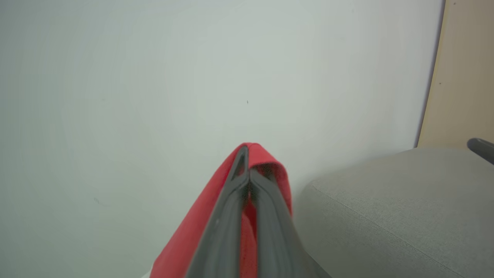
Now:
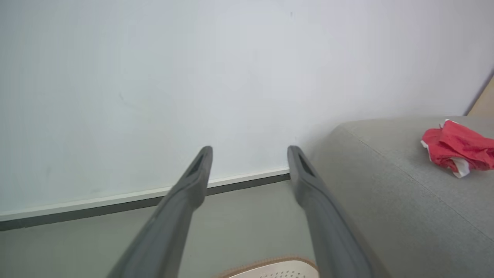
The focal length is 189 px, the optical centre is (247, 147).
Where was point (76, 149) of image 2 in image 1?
[43, 263]
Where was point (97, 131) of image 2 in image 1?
[67, 240]
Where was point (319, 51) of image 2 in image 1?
[272, 133]
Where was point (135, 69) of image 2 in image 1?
[109, 175]
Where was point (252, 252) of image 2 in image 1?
out of view
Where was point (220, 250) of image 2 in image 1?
out of view
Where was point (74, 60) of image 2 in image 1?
[49, 176]
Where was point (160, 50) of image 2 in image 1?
[133, 156]
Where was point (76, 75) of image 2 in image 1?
[49, 190]
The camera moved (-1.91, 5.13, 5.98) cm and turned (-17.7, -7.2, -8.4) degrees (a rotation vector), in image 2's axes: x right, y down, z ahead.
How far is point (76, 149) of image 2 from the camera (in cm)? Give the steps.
Match in image 1: (43, 263)
Lens distortion: too large to triangulate
Estimated depth ≈ 42.7 cm
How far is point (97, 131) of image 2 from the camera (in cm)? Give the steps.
Match in image 1: (67, 240)
Lens distortion: too large to triangulate
Estimated depth ≈ 42.4 cm
